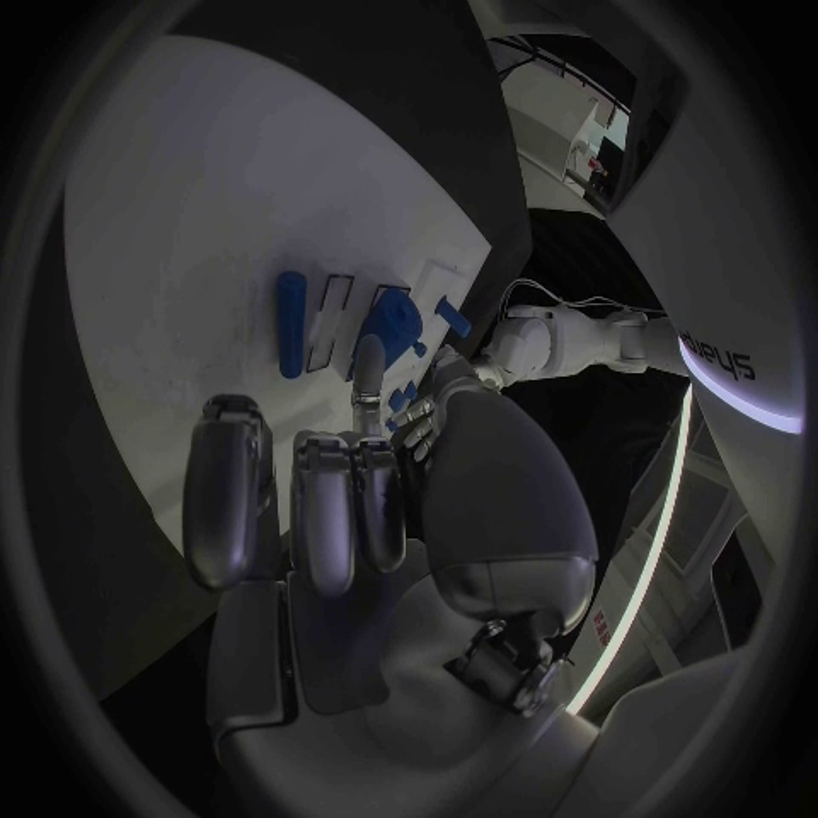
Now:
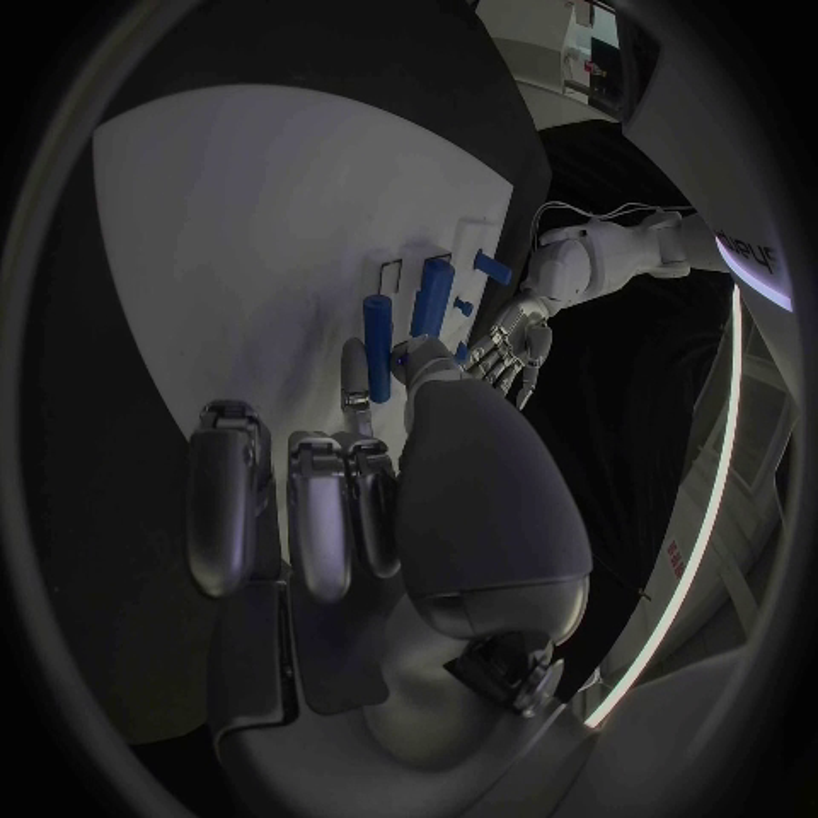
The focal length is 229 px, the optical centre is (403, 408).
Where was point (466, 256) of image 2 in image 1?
[428, 297]
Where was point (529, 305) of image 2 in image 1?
[485, 371]
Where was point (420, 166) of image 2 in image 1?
[397, 190]
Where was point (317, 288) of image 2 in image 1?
[258, 278]
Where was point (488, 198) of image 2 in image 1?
[463, 249]
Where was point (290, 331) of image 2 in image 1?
[220, 313]
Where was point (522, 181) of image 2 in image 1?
[501, 246]
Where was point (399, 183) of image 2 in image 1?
[370, 199]
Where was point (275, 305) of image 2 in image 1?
[209, 281]
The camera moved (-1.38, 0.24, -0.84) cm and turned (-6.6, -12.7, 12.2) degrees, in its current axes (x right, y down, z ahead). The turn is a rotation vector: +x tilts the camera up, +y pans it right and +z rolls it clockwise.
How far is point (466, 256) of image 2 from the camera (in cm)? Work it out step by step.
In image 1: (428, 297)
Lens distortion: too large to triangulate
Estimated depth ≈ 21.2 cm
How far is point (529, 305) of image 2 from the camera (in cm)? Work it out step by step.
In image 1: (485, 371)
Lens distortion: too large to triangulate
Estimated depth ≈ 31.5 cm
